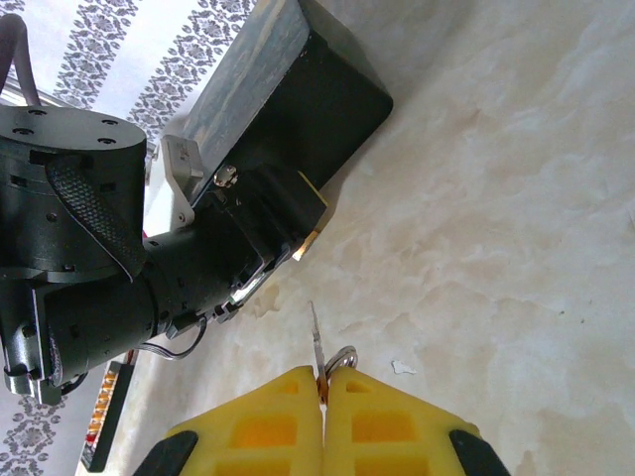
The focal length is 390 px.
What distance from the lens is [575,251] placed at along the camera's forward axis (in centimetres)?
16.7

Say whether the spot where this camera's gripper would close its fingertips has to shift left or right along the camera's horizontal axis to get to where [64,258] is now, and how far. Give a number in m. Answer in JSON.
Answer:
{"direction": "left", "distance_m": 0.104}

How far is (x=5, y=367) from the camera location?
184mm

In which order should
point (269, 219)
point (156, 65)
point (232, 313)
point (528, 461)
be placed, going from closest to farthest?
1. point (528, 461)
2. point (269, 219)
3. point (232, 313)
4. point (156, 65)

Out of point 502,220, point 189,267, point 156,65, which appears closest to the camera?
point 502,220

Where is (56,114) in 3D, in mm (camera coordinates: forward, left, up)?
(165, 112, 55)

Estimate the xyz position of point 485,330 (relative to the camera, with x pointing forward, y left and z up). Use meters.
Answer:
(0.186, -0.080, -0.042)

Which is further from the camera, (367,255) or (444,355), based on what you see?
(367,255)

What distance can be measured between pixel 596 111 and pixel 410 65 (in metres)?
0.153

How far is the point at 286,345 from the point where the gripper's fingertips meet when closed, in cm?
21.8

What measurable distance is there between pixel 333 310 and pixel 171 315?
11.0 centimetres

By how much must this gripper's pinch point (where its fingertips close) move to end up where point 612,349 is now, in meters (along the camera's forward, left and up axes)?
(0.053, -0.111, -0.005)

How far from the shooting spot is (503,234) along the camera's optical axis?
0.196 metres

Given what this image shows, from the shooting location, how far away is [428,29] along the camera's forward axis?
297mm

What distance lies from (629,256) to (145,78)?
2.572ft

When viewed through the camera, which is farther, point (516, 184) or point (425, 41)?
point (425, 41)

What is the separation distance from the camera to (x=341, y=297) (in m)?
0.274

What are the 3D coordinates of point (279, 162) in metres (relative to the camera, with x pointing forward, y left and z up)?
(0.296, 0.029, 0.061)

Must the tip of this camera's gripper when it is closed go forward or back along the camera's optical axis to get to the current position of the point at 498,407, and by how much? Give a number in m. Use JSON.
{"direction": "forward", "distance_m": 0.077}

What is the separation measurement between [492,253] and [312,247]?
15.6 cm

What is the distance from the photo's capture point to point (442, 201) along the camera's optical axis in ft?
0.764

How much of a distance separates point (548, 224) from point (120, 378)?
1.938ft

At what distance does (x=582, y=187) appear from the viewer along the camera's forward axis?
17.3cm

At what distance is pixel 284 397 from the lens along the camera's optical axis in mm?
76

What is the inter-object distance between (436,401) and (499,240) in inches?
3.41

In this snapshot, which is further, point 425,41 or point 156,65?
point 156,65

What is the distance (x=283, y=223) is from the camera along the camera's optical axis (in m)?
0.259
